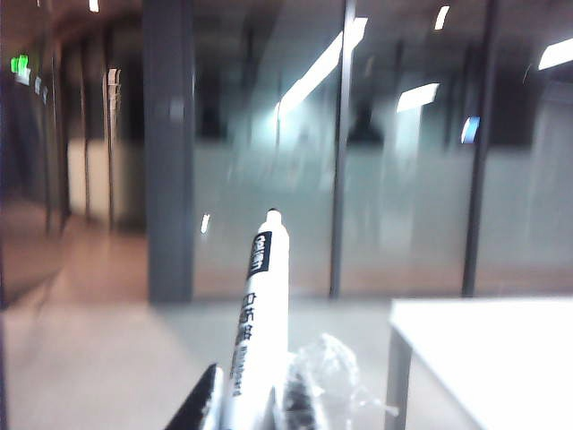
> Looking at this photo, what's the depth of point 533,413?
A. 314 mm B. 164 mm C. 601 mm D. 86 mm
C
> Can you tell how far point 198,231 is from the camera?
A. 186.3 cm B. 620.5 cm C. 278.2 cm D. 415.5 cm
C
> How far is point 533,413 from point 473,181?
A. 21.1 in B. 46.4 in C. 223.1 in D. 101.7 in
D
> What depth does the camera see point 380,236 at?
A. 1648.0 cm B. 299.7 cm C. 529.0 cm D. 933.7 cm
B
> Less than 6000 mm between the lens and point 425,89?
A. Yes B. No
A
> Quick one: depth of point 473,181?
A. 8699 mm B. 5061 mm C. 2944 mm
C
